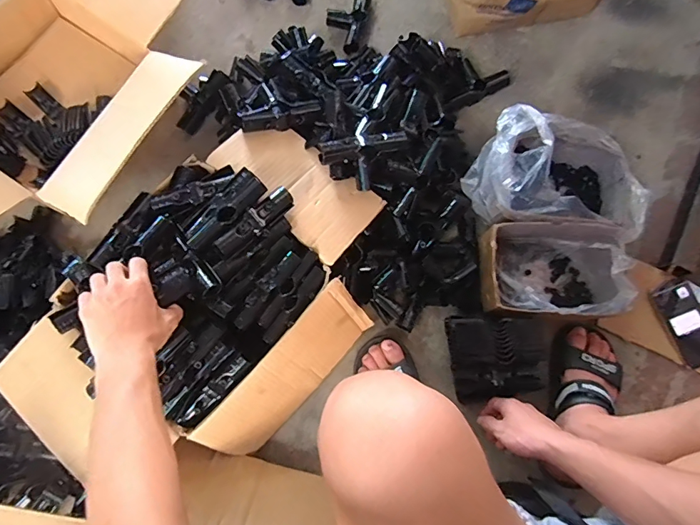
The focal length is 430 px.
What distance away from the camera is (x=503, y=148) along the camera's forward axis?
0.713 meters

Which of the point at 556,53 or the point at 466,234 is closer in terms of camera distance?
the point at 466,234

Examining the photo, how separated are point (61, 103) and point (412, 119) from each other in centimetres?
64.5

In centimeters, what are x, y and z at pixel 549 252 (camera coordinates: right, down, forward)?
(33.9, -1.6, 75.9)

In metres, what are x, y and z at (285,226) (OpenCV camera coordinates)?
(-0.098, -0.054, 0.643)

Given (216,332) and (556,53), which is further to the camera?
(556,53)

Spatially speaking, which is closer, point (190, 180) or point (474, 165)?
point (190, 180)

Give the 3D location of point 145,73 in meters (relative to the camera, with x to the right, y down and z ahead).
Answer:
(-0.330, -0.305, 0.687)

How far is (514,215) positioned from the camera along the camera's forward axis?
2.349 ft

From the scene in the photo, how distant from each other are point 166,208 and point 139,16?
360 mm

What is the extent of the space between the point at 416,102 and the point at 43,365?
673mm

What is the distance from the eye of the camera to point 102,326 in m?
0.470

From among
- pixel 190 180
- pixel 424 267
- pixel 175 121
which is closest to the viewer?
pixel 190 180

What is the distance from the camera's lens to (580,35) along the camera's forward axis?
93.7 cm

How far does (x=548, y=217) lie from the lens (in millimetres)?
711

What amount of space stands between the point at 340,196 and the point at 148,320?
0.334 m

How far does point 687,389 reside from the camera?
74.8 centimetres

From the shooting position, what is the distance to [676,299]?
30.31 inches

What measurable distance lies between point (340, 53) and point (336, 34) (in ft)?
0.143

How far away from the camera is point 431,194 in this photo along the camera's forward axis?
778 mm

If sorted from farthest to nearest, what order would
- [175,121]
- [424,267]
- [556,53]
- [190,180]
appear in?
1. [556,53]
2. [175,121]
3. [424,267]
4. [190,180]

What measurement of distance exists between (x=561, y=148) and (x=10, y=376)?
36.61 inches

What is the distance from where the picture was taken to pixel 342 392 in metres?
0.344
